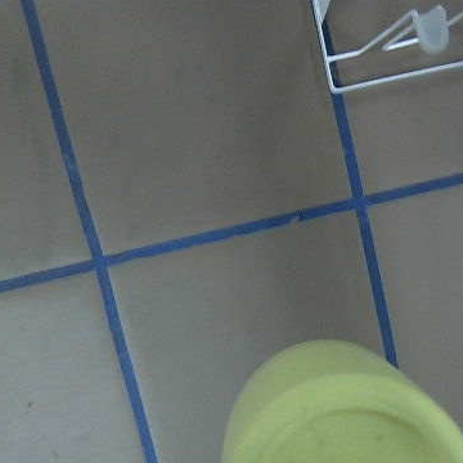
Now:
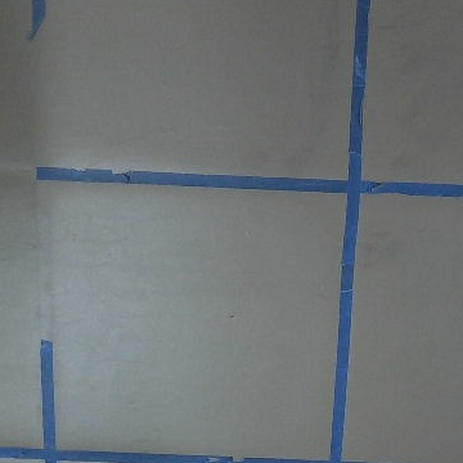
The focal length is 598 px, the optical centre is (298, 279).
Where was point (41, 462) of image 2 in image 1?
out of view
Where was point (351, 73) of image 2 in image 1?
[65, 169]
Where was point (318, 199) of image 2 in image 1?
[72, 282]
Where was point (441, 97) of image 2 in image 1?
[148, 167]
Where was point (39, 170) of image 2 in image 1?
out of view
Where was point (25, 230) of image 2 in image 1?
out of view
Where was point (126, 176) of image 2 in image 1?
out of view
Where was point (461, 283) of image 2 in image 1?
[220, 319]
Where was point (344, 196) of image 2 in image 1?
[93, 273]
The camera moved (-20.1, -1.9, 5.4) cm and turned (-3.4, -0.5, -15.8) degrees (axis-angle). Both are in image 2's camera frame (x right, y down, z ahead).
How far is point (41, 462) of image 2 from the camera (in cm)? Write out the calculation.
In image 1: out of view, so can't triangulate
Depth ≈ 51.7 cm
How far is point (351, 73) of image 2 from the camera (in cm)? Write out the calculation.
In image 1: (65, 169)
Lens distortion: small
Corrected for the turn = (65, 169) rotated by (3.4, 0.5, 15.8) degrees = (111, 73)
Shift in x = 111 − 351 = -240 px
Pixels from centre = 111 − 298 = -187 px
Depth = (focal length × move right − pixels from centre × move ahead) / shift = (598 × (-20.1) − (-187) × 5.4) / (-240) = (-12019.8 − (-1009.8)) / (-240) = -11010 / (-240) = 45.9 cm
